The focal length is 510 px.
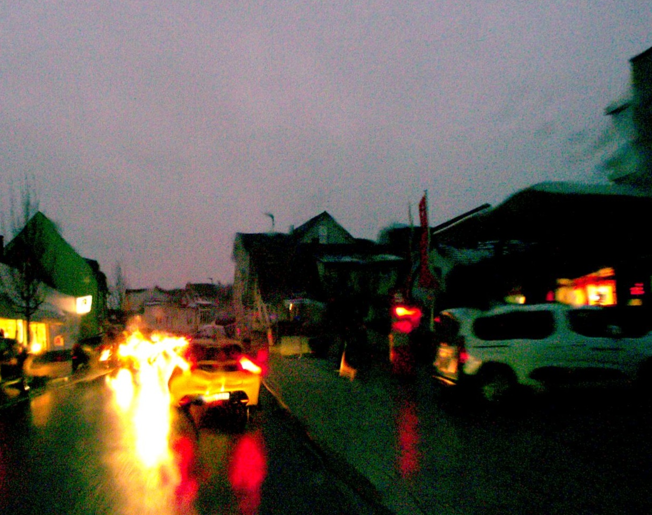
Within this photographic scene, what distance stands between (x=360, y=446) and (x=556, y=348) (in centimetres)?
534

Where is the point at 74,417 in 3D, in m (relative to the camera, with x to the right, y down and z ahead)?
(-4.55, 2.83, 8.41)

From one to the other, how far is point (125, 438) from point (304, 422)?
292 cm

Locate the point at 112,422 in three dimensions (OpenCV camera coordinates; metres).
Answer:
(-3.53, 2.68, 7.83)

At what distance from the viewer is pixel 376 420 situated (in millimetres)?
8261

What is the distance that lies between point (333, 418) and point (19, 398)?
8.39m

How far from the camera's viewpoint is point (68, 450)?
6082 millimetres

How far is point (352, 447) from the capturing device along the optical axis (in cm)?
643

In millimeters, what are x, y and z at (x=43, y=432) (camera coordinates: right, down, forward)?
(-4312, 2624, 6946)

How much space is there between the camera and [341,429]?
7.60 meters

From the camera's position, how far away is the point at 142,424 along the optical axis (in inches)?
311

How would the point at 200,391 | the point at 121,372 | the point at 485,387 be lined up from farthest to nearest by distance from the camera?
the point at 121,372 > the point at 485,387 > the point at 200,391

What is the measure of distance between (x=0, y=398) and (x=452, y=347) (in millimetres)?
10519

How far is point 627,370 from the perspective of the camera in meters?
10.5

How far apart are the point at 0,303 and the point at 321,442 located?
64.8 feet

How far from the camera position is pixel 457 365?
34.4 ft

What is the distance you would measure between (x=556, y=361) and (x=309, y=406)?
4.49 meters

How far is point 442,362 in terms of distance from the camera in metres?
11.2

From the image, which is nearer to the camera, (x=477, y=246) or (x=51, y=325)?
(x=51, y=325)

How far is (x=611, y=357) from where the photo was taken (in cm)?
1050

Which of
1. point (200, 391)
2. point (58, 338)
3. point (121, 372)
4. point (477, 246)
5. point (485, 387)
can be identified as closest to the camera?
point (200, 391)

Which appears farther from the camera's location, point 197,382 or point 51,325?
point 51,325
